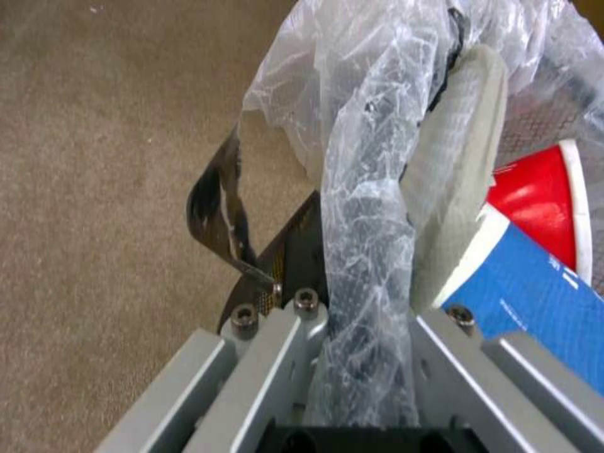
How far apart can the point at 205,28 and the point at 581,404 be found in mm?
791

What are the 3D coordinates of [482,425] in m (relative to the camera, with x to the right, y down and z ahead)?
(0.040, 0.032, 0.067)

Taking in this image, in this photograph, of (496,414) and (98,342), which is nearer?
(496,414)

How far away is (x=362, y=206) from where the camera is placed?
0.103m

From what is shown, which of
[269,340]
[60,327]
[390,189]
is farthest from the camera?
[60,327]

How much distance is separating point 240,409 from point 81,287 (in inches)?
17.08

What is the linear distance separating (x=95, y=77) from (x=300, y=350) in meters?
0.627

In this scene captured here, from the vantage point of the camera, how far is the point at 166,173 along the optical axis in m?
0.513

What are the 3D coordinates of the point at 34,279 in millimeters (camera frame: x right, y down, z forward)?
(-339, 49, 384)

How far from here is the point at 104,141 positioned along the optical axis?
49.9 centimetres

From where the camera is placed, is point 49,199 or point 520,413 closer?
point 520,413

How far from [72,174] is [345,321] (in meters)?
0.514

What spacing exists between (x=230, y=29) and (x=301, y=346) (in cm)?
76.7

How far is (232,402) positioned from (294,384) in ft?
0.094

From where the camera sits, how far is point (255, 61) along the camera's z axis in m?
0.712

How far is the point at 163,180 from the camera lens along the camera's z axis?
1.657 feet

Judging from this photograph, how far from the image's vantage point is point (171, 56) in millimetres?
627

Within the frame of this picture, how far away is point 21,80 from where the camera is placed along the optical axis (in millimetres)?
495

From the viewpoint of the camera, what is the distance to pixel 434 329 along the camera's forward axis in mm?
85

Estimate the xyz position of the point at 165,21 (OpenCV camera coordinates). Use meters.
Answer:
(-0.299, -0.340, 0.666)

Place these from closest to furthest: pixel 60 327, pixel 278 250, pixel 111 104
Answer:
1. pixel 278 250
2. pixel 60 327
3. pixel 111 104

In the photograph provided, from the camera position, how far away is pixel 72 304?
0.386 metres

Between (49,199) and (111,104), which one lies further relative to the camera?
(111,104)
